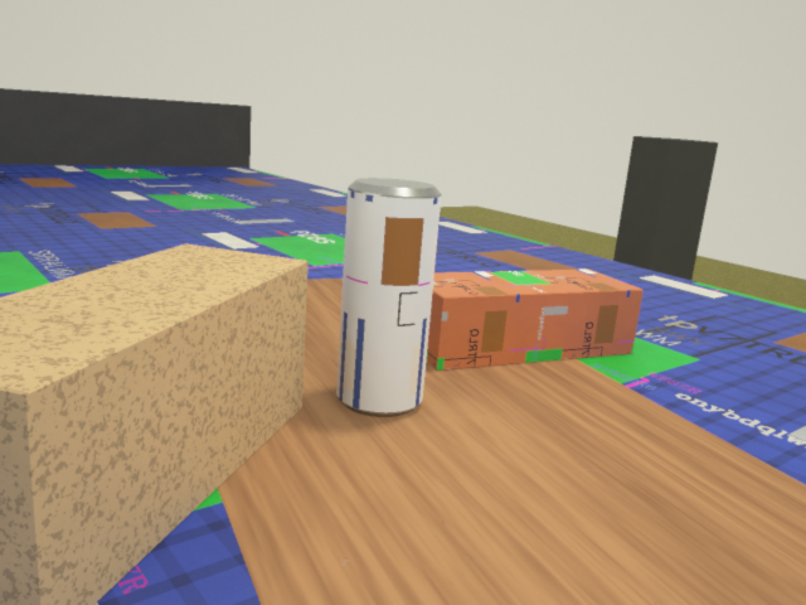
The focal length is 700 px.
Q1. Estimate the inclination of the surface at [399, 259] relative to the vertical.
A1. 0°

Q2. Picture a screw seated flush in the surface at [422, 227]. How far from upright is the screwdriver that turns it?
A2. 90°

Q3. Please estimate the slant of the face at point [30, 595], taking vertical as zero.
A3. 0°

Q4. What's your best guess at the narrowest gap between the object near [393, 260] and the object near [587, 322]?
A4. 0.044 meters

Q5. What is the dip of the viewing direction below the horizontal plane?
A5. 16°

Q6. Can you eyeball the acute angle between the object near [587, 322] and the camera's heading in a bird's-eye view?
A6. 65°

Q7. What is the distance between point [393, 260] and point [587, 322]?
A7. 0.213 meters

